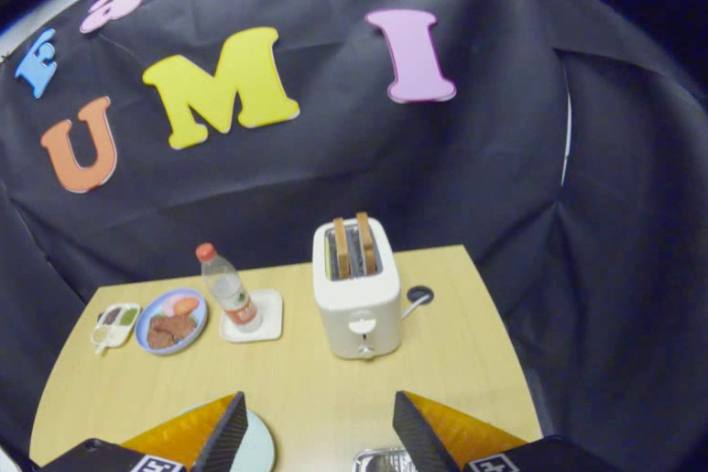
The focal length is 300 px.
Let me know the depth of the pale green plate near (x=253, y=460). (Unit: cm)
Depth: 35.3 centimeters.
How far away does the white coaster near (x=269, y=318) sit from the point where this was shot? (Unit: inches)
I'd say 23.6 inches.
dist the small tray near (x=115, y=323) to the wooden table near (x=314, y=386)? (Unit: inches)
Estimated: 22.0 inches.
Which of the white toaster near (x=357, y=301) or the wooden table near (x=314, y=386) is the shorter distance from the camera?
The white toaster is closest.
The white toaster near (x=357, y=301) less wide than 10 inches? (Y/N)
Y
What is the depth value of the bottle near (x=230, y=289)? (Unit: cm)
Close to 49.2 centimeters.
